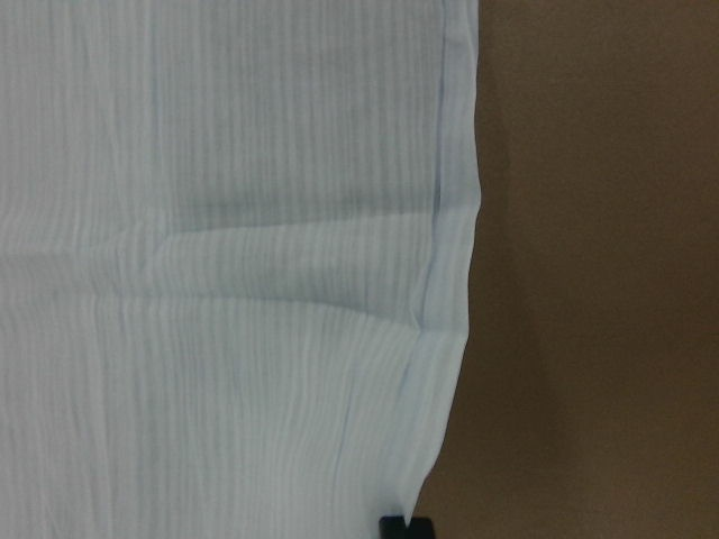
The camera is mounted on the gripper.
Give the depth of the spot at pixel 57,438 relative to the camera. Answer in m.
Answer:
~0.229 m
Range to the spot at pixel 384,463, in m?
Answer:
~0.198 m
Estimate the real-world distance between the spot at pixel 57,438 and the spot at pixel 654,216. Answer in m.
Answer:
~0.262 m
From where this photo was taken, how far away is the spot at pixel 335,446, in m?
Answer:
~0.208 m
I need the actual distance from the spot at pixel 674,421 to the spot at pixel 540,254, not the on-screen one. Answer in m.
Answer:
~0.078 m
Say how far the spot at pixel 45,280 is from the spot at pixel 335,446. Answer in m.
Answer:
~0.145 m
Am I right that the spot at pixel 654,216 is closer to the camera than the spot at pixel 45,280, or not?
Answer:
yes
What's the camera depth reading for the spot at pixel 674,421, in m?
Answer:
~0.190 m
